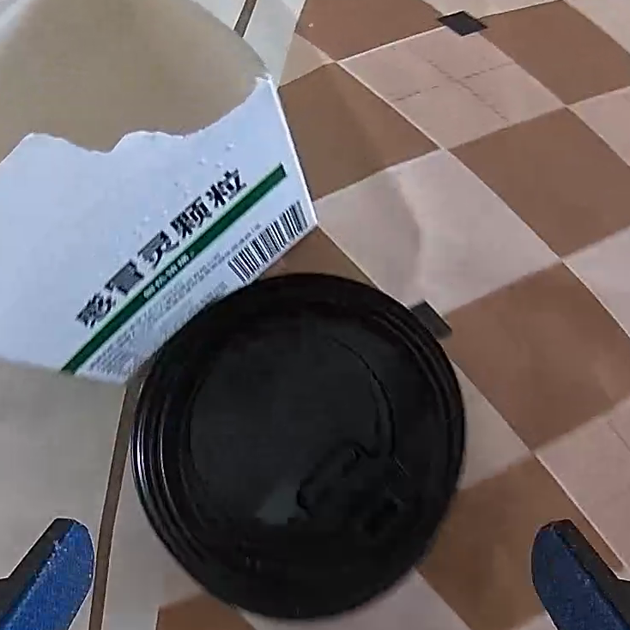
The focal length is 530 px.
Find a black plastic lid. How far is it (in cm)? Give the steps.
Position in the image: (299, 447)
Edges: (174, 559), (428, 330)
Size in pixels = √((428 - 174)² + (559 - 330)²) = 342 px
Actual size ≈ 9.9 cm
Distance from the camera = focal length × actual size / size in pixels = 530 × 9.9 / 342 = 15.3 cm
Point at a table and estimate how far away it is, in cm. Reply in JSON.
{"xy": [616, 237], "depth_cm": 14.3}
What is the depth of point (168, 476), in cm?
14.7
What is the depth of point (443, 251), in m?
0.15
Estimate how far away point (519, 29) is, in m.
0.15
